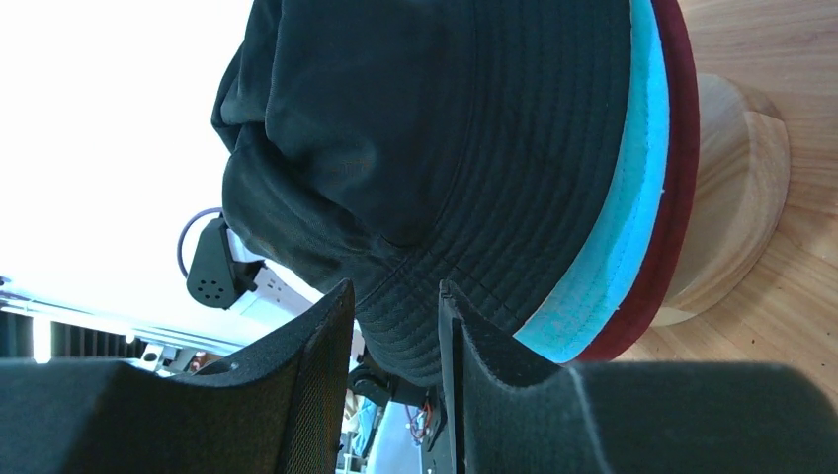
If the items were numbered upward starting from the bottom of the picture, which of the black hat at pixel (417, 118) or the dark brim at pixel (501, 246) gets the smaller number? the dark brim
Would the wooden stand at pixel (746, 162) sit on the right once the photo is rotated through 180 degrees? no
